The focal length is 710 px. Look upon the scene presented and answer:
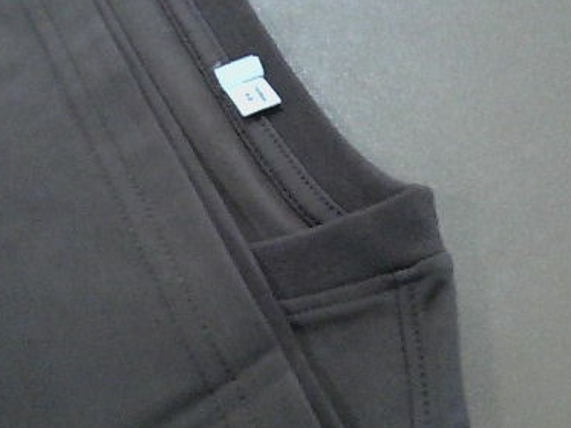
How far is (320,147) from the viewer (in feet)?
0.644

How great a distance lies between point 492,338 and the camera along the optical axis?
0.570 feet

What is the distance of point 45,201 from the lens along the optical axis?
0.199 meters

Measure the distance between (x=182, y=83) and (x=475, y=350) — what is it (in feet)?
0.363

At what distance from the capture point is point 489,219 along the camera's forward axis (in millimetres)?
186

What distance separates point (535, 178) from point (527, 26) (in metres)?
0.049

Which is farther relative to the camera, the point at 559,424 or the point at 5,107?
the point at 5,107

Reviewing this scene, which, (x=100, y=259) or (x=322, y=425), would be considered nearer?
(x=322, y=425)

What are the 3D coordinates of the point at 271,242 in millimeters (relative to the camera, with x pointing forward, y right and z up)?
(186, -4, -7)

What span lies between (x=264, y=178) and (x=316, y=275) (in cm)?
3.2

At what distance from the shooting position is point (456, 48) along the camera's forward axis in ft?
0.682

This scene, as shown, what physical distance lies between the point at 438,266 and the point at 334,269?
0.086 feet

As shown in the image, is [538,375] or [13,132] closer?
[538,375]

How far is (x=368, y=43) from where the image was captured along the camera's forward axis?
0.694 feet

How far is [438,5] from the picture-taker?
214mm

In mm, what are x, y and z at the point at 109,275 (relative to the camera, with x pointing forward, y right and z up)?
(188, -47, -17)

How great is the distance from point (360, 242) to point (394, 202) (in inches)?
0.53

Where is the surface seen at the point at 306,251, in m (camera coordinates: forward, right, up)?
(0.184, 0.006, -0.010)

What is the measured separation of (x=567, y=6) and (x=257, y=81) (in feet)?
0.303

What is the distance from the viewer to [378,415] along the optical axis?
0.167 meters

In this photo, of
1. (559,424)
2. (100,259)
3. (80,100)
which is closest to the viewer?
(559,424)

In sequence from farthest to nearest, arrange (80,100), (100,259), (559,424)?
1. (80,100)
2. (100,259)
3. (559,424)

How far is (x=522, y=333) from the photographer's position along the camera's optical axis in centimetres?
17.4
